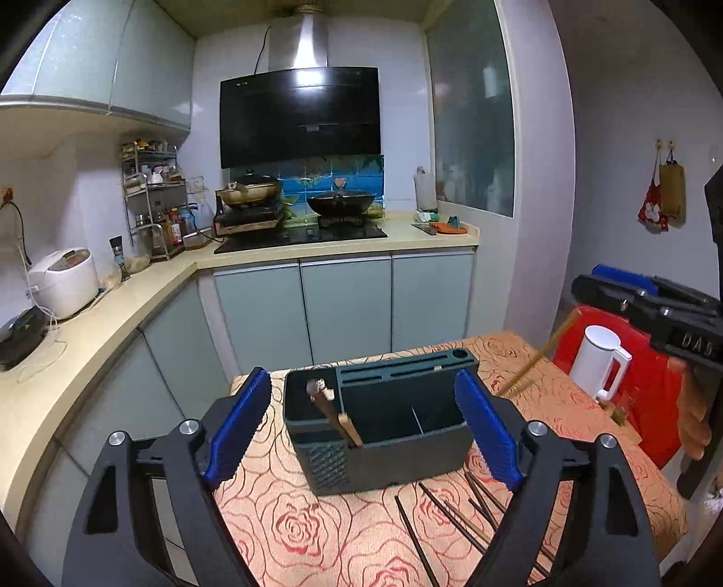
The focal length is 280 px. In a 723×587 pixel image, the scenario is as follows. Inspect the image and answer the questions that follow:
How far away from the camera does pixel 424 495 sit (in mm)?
288

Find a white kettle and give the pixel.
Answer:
[597, 361]

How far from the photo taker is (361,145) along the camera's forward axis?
1301 mm

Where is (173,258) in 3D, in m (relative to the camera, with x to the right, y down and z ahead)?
(-0.861, -0.189, 1.067)

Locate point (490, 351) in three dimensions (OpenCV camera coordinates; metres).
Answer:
(0.289, 0.115, 0.566)

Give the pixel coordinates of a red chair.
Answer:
[651, 384]

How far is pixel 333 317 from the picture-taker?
1.178m

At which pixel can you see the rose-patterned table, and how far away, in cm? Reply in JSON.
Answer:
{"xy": [316, 533], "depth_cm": 24.2}

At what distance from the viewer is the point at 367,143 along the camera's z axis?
4.269ft

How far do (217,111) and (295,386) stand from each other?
5.388 feet

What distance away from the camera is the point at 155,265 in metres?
0.998

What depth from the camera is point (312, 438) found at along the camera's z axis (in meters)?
0.243

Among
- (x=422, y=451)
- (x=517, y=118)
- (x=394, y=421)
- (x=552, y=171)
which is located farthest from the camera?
(x=552, y=171)

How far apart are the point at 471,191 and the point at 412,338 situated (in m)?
0.745

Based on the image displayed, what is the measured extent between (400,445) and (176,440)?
0.804 feet

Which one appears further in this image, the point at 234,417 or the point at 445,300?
the point at 445,300

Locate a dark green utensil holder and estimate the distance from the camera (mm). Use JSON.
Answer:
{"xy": [407, 447], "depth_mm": 264}

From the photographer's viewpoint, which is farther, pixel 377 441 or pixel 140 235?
pixel 140 235

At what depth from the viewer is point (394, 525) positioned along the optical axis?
0.826ft

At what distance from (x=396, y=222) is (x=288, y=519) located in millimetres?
1411

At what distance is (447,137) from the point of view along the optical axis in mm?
1250
